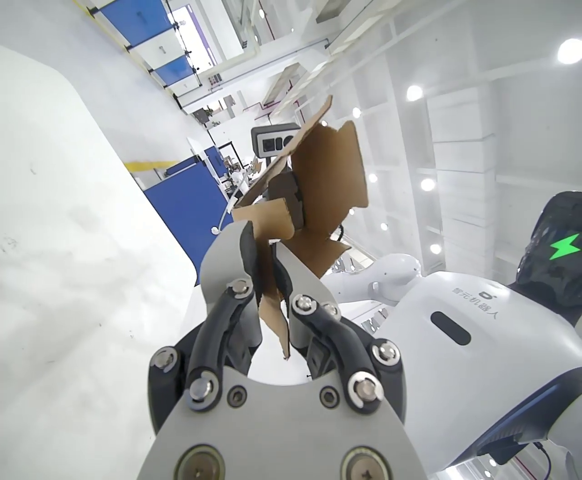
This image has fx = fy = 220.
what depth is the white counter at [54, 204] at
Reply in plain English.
The white counter at [54, 204] is at a depth of 11.7in.

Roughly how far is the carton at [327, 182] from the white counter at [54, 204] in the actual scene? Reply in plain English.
A straight line from the carton at [327, 182] to the white counter at [54, 204] would be 15.6in long.

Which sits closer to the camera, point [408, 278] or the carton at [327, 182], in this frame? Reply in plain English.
The nearer to the camera, of point [408, 278] and the carton at [327, 182], is the carton at [327, 182].

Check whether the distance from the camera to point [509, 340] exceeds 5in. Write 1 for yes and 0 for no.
1

